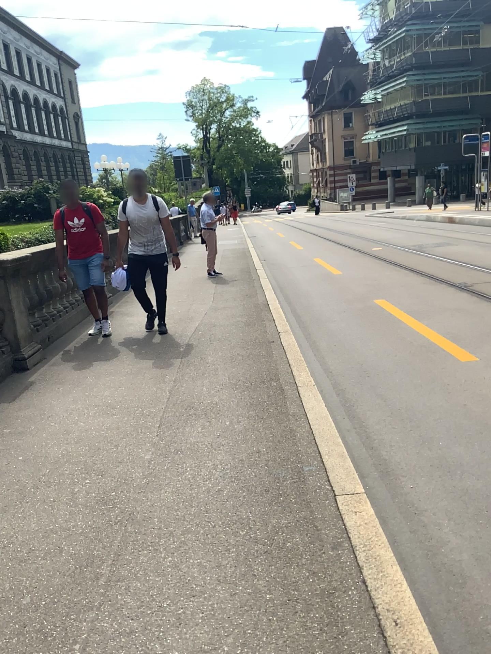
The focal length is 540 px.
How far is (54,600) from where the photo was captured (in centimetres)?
210

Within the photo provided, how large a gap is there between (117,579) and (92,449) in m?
1.40

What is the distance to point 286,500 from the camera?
2.73 meters

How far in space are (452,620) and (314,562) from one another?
544mm

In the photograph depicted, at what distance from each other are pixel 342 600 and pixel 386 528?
2.13 ft

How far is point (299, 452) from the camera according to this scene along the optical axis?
3.28 metres

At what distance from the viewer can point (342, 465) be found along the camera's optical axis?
3.06 metres

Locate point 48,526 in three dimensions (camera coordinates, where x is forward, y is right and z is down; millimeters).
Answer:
(2627, -949, 1002)

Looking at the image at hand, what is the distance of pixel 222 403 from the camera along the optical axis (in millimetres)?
4191

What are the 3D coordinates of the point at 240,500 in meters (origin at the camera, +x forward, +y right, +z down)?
(2.76, -0.02, 0.92)

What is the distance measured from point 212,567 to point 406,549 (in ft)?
2.83

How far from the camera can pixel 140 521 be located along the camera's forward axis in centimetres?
262

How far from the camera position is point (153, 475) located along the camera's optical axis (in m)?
3.09

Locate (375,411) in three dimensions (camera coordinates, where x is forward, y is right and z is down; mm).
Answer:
(4062, 986, 686)

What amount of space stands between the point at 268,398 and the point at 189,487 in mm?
1422

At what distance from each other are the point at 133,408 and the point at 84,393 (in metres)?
0.68

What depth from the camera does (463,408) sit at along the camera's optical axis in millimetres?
4055

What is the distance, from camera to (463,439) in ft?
11.5
